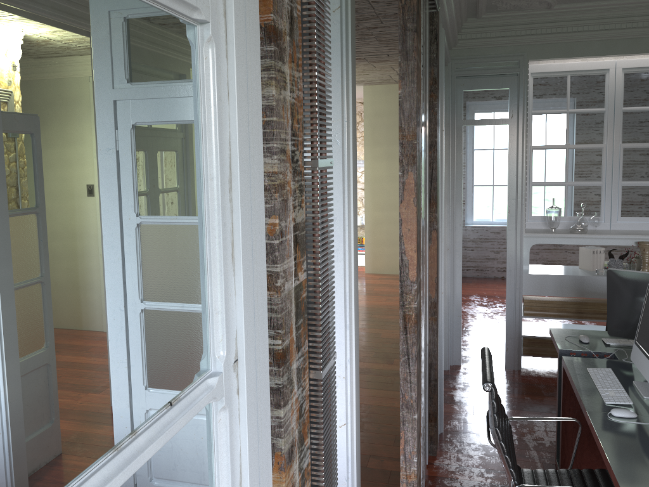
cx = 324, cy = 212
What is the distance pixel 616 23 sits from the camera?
14.5 feet

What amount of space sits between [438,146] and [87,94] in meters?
3.16

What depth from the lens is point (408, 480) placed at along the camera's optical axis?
88.6 inches

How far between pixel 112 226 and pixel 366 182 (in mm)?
8447

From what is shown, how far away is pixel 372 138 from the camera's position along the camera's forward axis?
883 centimetres

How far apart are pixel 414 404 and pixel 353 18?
1654 millimetres

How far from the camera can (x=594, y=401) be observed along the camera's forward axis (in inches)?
103

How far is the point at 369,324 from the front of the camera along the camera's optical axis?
6.30 metres

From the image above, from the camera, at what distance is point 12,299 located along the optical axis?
42 cm

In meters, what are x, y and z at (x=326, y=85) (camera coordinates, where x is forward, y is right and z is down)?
(1.07, 0.00, -0.24)

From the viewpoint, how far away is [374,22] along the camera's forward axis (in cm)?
465

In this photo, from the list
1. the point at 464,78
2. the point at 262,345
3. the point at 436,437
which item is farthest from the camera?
the point at 464,78

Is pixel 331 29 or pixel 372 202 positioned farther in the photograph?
pixel 372 202

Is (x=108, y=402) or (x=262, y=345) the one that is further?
(x=262, y=345)

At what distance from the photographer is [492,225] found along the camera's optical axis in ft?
28.1

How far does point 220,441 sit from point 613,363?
2940mm

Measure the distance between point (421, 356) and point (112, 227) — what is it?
2.62 meters

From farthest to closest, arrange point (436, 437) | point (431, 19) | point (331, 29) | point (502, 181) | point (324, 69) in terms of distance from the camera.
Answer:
point (502, 181), point (436, 437), point (431, 19), point (331, 29), point (324, 69)

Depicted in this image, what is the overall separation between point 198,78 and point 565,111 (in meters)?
4.87

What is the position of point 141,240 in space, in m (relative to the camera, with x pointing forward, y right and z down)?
(0.58, -0.19, 0.03)

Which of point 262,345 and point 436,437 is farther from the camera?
point 436,437

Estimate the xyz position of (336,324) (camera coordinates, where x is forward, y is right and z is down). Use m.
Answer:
(2.54, 0.06, 0.51)

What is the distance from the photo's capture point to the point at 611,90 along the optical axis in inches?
190
